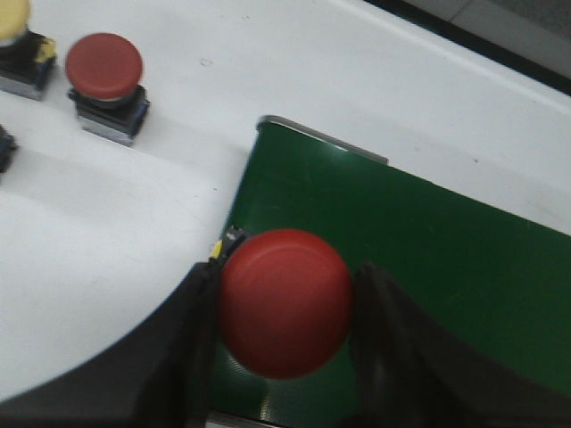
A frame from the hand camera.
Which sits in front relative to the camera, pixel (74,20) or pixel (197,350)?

pixel (197,350)

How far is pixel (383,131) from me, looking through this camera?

approx. 353 mm

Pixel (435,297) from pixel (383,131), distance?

approx. 149 mm

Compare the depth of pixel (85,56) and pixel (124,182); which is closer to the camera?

pixel (85,56)

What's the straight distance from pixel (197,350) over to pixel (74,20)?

approx. 296 mm

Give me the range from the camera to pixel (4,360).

approx. 246 mm

